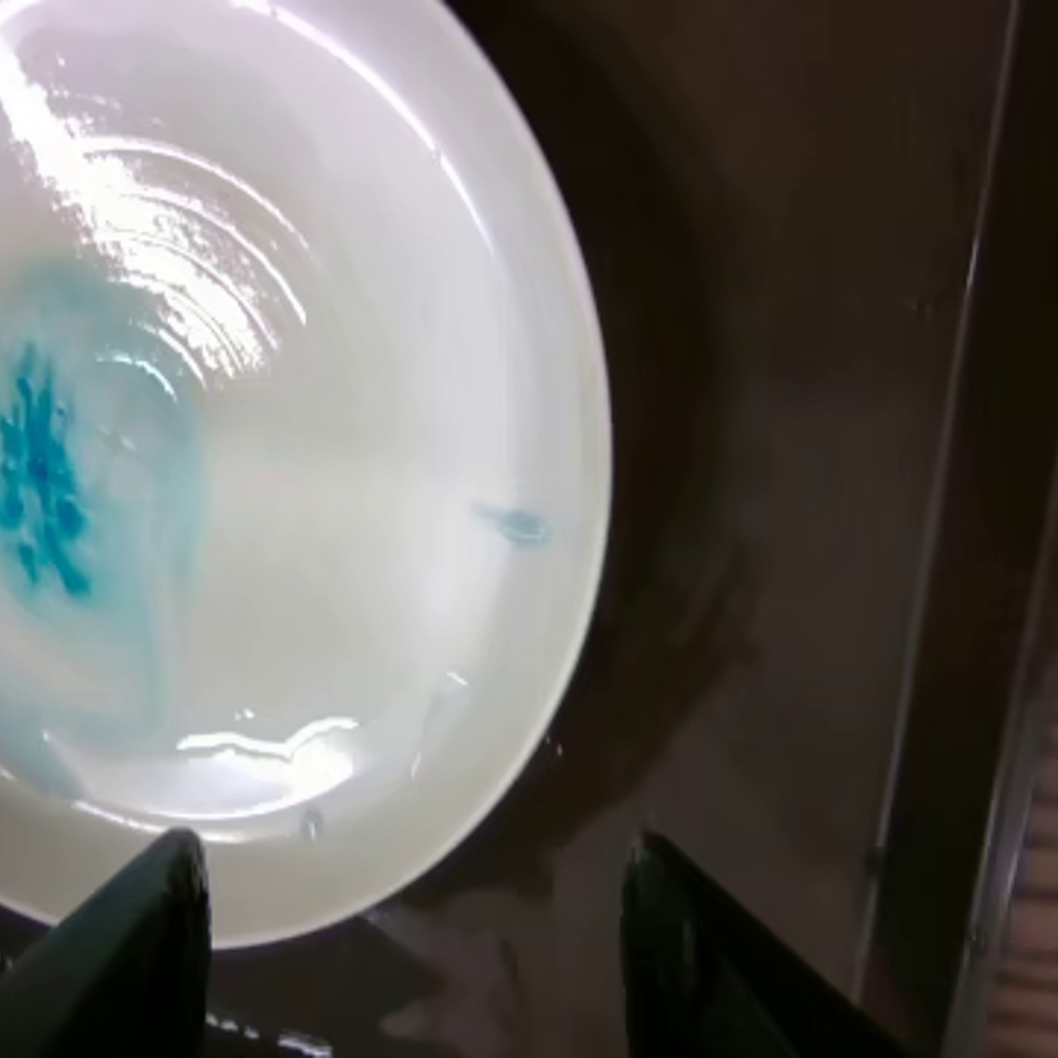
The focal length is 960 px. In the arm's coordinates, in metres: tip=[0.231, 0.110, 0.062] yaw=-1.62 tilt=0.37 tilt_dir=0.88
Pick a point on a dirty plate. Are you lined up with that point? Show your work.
Dirty plate: at (368, 501)
Spot straight below the gripper: (535, 660)
Error right in the picture ≈ -0.030 m
Error up in the picture ≈ 0.024 m
Picture right, in the arm's axes = (cos(yaw), sin(yaw)) = (cos(-1.62), sin(-1.62)) = (-0.049, -0.999)
Picture up, in the arm's axes = (-sin(yaw), cos(yaw)) = (0.999, -0.049)
Move = error right × picture right + error up × picture up = -0.030 × (-0.049, -0.999) + 0.024 × (0.999, -0.049) = (0.025, 0.029) m
New position = tip + move = (0.231, 0.110) + (0.025, 0.029) = (0.256, 0.139) m
Length of the move = √(0.025² + 0.029²) = 0.038 m
Lined up (within 0.02 m)? 0.038 ≥ 0.02, so no
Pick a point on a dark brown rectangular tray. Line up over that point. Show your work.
Dark brown rectangular tray: at (806, 442)
Spot straight below the gripper: (535, 660)
Error right in the picture ≈ 0.039 m
Error up in the picture ≈ 0.037 m
Picture right, in the arm's axes = (cos(yaw), sin(yaw)) = (cos(-1.62), sin(-1.62)) = (-0.049, -0.999)
Picture up, in the arm's axes = (-sin(yaw), cos(yaw)) = (0.999, -0.049)
Move = error right × picture right + error up × picture up = 0.039 × (-0.049, -0.999) + 0.037 × (0.999, -0.049) = (0.035, -0.041) m
New position = tip + move = (0.231, 0.110) + (0.035, -0.041) = (0.266, 0.069) m
Length of the move = √(0.035² + (-0.041)²) = 0.054 m
Already lined up (within 0.02 m)? 0.054 ≥ 0.02, so no
